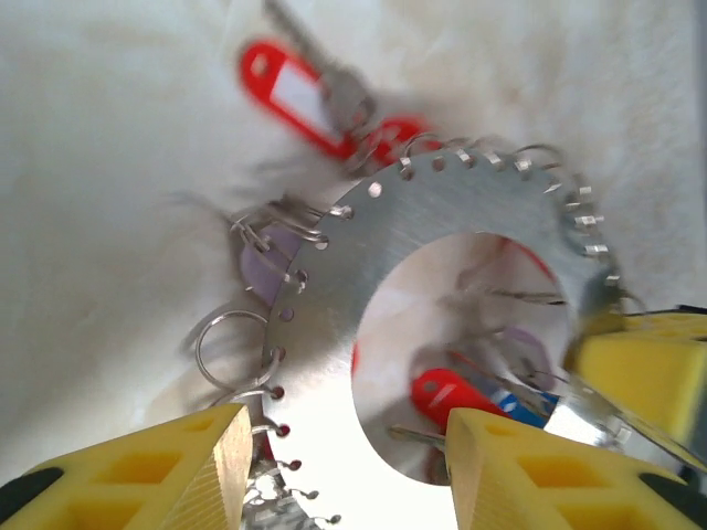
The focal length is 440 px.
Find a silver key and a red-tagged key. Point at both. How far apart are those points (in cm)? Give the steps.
Silver key: at (349, 104), depth ≈ 15.7 cm
Red-tagged key: at (440, 391), depth ≈ 17.4 cm
Gap in the image plane ≈ 11.5 cm
Depth gap = 17.4 - 15.7 = 1.7 cm
Straight-line distance = √(gap in the image plane² + depth gap²) = √(11.5² + 1.7²) = 11.6 cm
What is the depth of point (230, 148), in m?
0.13
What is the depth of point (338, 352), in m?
0.13
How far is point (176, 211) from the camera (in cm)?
11.9
